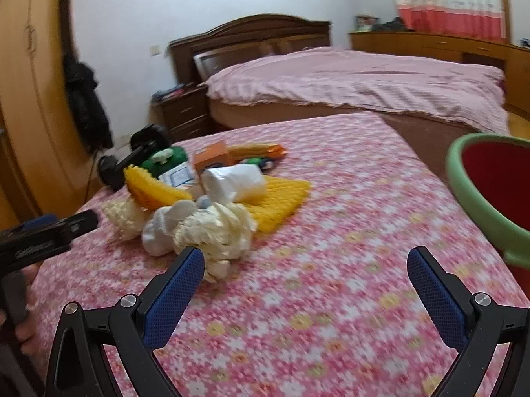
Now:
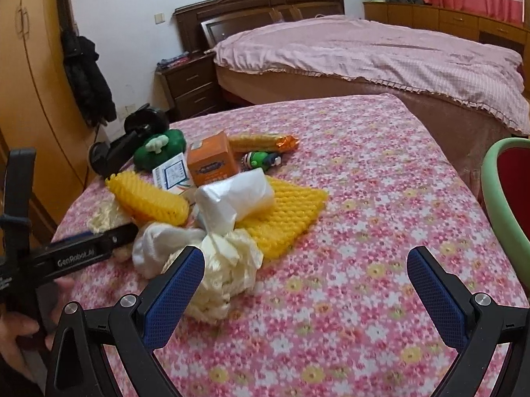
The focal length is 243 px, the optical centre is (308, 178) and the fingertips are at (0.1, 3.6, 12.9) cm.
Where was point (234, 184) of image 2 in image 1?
[233, 170]
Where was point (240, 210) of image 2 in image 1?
[238, 190]
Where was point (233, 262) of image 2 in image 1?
[232, 222]
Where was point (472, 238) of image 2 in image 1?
[438, 210]
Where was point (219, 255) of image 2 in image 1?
[221, 215]
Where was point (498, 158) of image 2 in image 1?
[463, 149]
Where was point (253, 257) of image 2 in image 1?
[249, 222]
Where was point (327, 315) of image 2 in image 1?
[311, 272]
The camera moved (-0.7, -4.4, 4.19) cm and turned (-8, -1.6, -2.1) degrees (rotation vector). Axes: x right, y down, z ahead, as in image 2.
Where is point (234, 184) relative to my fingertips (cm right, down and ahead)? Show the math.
Same point in image 1: (233, 170)
Lens distortion: small
Corrected for the turn = (233, 170) rotated by (8, 1.6, 2.1) degrees = (240, 133)
Disparity in y = 133 - 184 = -51 px
Pixels from centre = 133 - 178 = -45 px
Depth = (focal length * move down - pixels from centre * move ahead) / disparity = (243 * (-4.4) - (-45) * 4.19) / (-51) = (-1069.2 - (-188.55)) / (-51) = -880.65 / (-51) = 17.3 cm
Right of the camera ≈ -5.4 cm
Down from the camera ≈ 0.5 cm
Offset = (right, down, depth) - fingertips = (-5.4, 0.5, 17.3) - (0.1, 3.6, 12.9) = (-5.5, -3.1, 4.4) cm
Would the fingertips close on that exact spot? no
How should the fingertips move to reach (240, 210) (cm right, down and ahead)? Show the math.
Same point in image 1: (238, 190)
Lens distortion: small
Corrected for the turn = (238, 190) rotated by (8, 1.6, 2.1) degrees = (245, 154)
Disparity in y = 154 - 210 = -56 px
Pixels from centre = 154 - 178 = -24 px
Depth = (focal length * move down - pixels from centre * move ahead) / disparity = (243 * (-4.4) - (-24) * 4.19) / (-56) = (-1069.2 - (-100.56)) / (-56) = -968.64 / (-56) = 17.3 cm
Right of the camera ≈ -5.0 cm
Down from the camera ≈ 2.4 cm
Offset = (right, down, depth) - fingertips = (-5.0, 2.4, 17.3) - (0.1, 3.6, 12.9) = (-5.1, -1.2, 4.4) cm
Would the fingertips close on that exact spot? no
